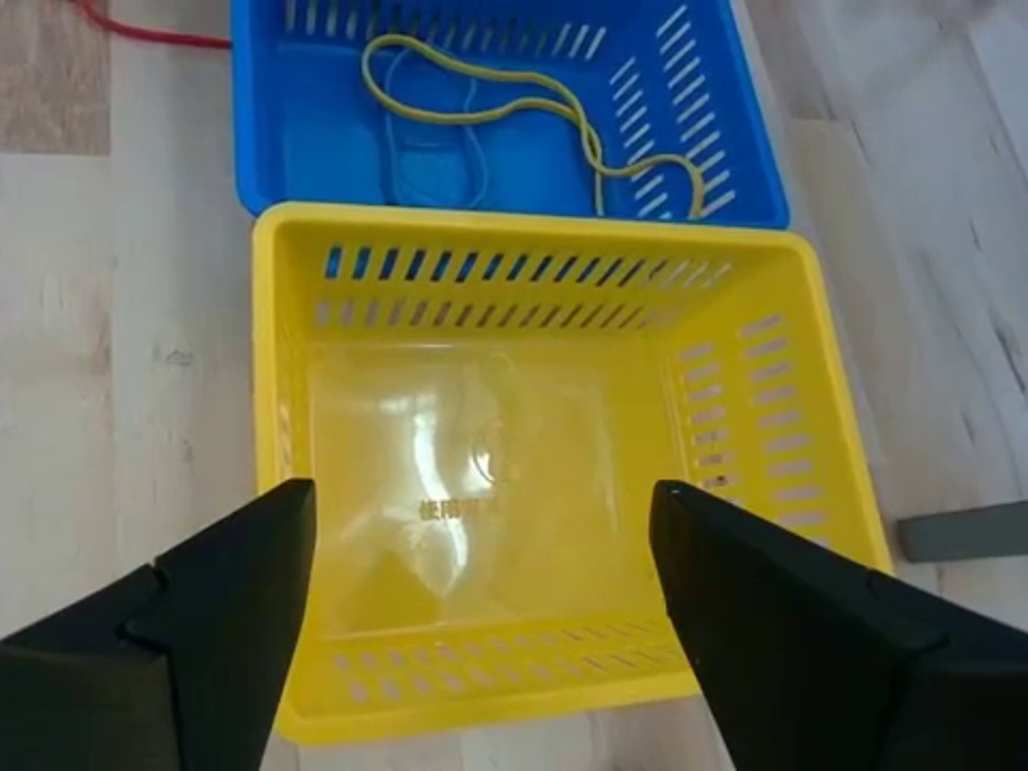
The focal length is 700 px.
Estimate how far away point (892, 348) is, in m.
0.27
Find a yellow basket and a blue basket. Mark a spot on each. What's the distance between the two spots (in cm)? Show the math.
Yellow basket: at (519, 365), depth ≈ 22.3 cm
Blue basket: at (647, 56), depth ≈ 24.5 cm
Difference across the image ≈ 12.0 cm
Depth difference = 24.5 - 22.3 = 2.2 cm
Distance = √(difference across the image² + depth difference²) = √(12.0² + 2.2²) = 12.2 cm
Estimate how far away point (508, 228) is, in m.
0.17
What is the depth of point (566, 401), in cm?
22.3
